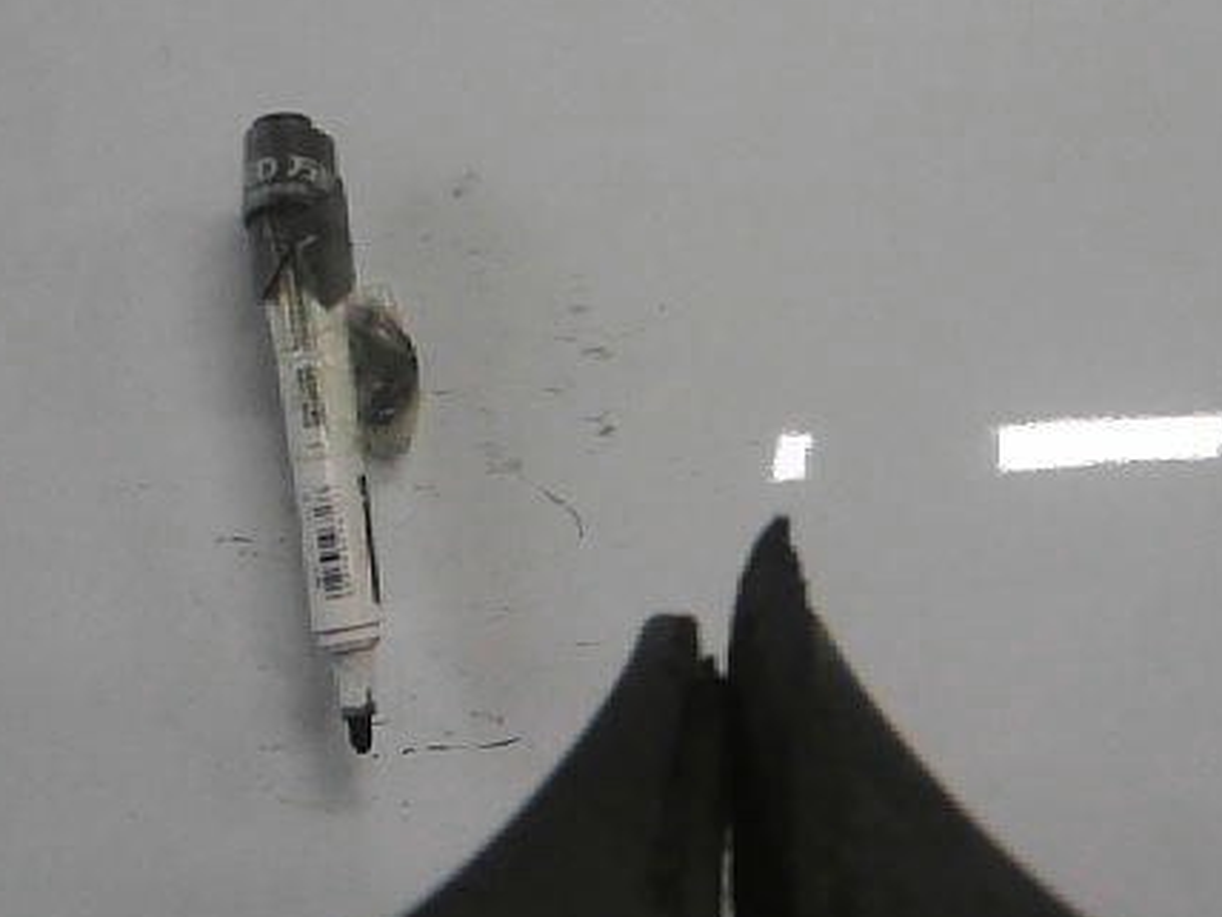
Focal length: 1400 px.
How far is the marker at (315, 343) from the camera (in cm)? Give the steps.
True span: about 12.4 cm
Edges: (278, 116), (373, 685)
Span in pixels = sqrt((373 - 278)^2 + (685 - 116)^2) = 577 px
Depth = focal length * true span / span in pixels = 1400 * 12.4 / 577 = 30.1 cm
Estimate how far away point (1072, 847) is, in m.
0.317
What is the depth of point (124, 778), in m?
0.312
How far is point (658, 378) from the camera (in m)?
0.330
